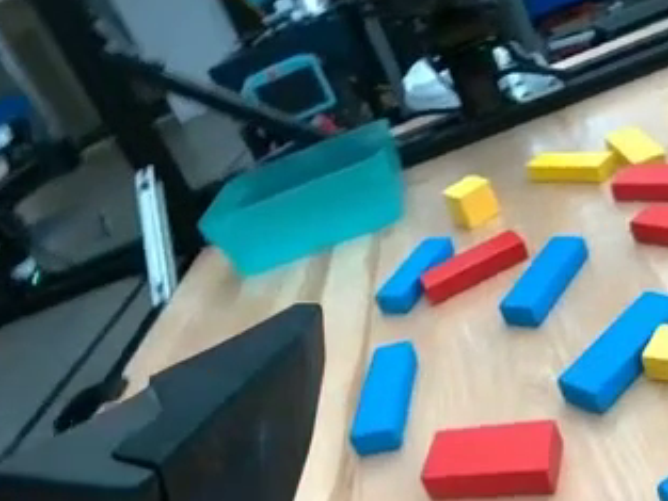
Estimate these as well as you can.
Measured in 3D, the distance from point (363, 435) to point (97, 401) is 11.7 inches.
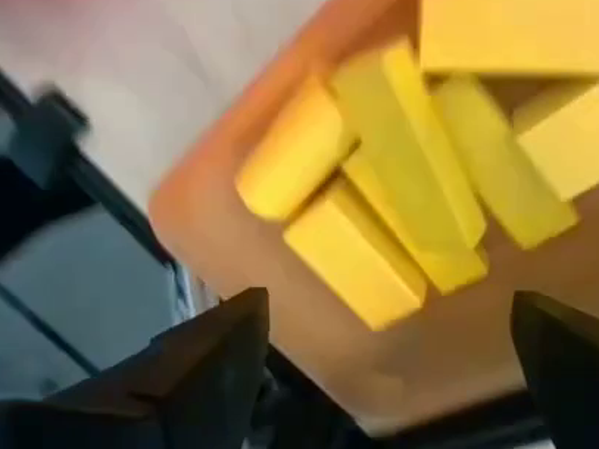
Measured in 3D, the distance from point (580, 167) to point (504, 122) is 1.1 inches.
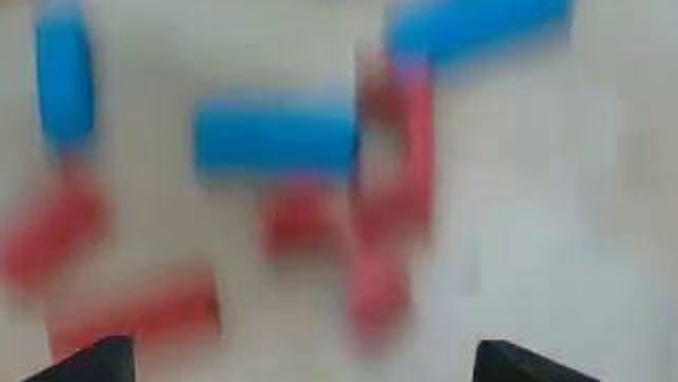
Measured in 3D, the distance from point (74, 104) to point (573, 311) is 9.8 inches.
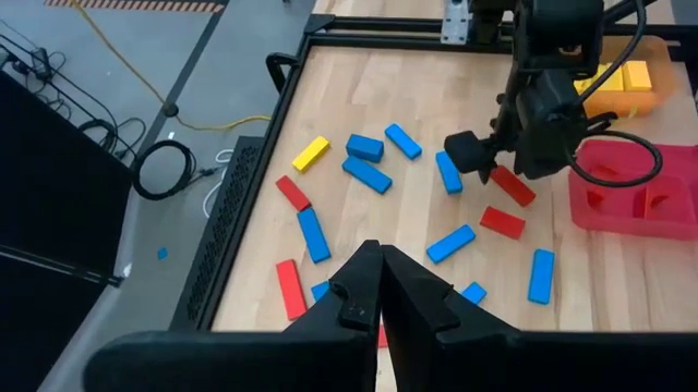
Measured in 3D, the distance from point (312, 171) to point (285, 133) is 4.2 inches.
